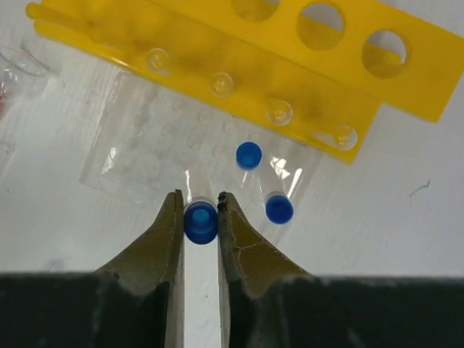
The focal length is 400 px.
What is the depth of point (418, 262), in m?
0.287
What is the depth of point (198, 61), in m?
0.260
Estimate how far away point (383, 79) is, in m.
0.179
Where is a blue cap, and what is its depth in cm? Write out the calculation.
Location: (201, 215)
Edges: (200, 201), (200, 244)
Span in pixels = 244 - 201 = 43 px
Actual span: about 1.4 cm
Depth = focal length * actual span / span in pixels = 400 * 1.4 / 43 = 13.0 cm
